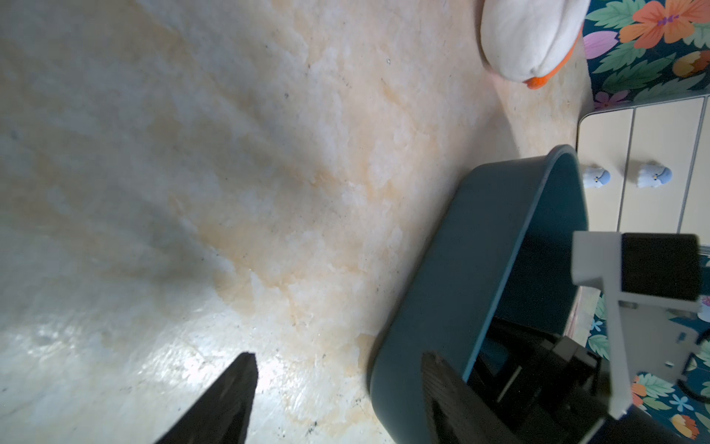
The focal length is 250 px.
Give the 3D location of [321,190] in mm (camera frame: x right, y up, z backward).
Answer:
(-13, 17, -143)

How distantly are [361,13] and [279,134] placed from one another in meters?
0.09

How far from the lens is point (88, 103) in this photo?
8.6 centimetres

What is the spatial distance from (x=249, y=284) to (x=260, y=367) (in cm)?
4.5

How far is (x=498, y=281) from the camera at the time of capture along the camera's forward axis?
14.4 centimetres

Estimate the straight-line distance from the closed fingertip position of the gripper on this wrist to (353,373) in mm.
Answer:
95

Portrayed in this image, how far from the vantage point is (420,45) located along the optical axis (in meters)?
0.17

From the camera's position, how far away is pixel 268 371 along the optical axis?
0.455ft

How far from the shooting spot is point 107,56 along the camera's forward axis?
0.287 ft

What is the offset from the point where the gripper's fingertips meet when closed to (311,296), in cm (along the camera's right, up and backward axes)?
(-2.0, 0.9, -5.3)

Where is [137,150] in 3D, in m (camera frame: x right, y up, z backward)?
(-0.080, 0.026, -0.095)

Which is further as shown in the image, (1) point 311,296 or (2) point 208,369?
(1) point 311,296

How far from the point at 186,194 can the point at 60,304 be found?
0.06 metres

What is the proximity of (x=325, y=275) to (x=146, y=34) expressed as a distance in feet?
0.42

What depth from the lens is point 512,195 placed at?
16.5cm

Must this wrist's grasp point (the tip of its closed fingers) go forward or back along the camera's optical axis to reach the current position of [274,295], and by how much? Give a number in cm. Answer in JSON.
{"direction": "forward", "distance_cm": 3.9}

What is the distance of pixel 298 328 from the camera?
5.75 inches

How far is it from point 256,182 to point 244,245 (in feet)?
0.10

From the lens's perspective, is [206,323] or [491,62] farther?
[491,62]

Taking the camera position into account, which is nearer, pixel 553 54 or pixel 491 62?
pixel 553 54

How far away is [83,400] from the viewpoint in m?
0.10

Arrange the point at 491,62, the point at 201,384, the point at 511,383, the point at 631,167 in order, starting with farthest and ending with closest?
the point at 631,167 → the point at 491,62 → the point at 511,383 → the point at 201,384

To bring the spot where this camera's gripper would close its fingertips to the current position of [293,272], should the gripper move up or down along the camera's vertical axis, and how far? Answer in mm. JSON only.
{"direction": "up", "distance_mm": 24}

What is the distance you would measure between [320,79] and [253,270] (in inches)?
3.98

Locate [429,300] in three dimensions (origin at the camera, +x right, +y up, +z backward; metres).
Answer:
(0.059, -0.051, -0.172)

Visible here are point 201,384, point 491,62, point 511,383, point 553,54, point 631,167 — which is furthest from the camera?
point 631,167

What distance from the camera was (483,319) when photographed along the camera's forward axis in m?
0.14
